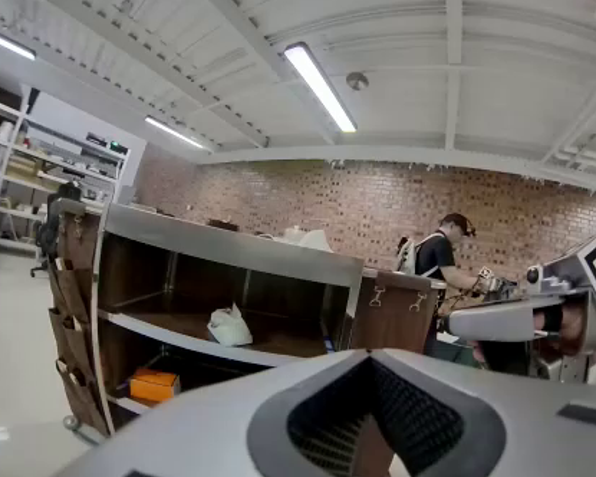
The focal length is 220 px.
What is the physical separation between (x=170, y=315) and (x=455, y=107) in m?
2.441

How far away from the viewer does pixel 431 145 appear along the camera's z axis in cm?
217.5

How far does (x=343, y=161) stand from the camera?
2807 mm

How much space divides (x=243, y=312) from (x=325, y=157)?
2.594 metres

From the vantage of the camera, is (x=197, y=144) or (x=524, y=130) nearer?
(x=524, y=130)

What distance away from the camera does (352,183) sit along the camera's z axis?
268.1cm

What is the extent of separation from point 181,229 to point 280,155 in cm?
313.7

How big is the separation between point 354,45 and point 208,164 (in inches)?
146.67

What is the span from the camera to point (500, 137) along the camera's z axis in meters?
1.620

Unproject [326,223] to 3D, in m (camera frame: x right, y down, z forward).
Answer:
(0.360, -0.195, 2.756)

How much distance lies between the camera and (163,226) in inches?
20.26

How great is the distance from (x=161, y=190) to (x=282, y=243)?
483.2cm

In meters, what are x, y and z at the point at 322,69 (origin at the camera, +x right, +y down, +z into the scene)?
(0.124, -1.335, 1.483)

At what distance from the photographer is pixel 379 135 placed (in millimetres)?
2577

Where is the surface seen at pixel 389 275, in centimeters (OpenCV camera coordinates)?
(22.8, 9.3, 50.6)

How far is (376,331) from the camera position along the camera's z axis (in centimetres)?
50.8

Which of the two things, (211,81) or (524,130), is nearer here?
(524,130)

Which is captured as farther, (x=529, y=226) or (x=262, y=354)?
(x=529, y=226)

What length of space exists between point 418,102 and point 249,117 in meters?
2.405

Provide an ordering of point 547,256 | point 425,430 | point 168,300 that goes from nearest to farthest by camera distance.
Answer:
point 425,430 → point 168,300 → point 547,256

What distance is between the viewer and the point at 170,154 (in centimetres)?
424.8

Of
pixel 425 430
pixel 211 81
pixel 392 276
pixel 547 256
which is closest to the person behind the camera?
pixel 425 430

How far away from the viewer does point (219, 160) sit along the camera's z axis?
4229 mm
